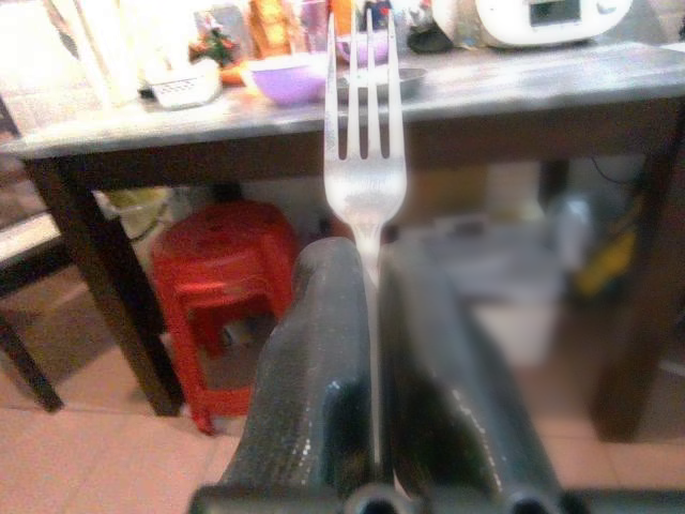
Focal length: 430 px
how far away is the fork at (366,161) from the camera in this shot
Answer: 12.2 cm
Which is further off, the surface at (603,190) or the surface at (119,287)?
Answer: the surface at (603,190)
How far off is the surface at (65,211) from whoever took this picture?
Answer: 81.7 cm
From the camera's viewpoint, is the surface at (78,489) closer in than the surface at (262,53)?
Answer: yes
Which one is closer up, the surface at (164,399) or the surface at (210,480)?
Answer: the surface at (210,480)
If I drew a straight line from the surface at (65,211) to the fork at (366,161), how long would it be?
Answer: 87.5 cm
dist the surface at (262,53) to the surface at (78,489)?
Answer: 110.5 cm
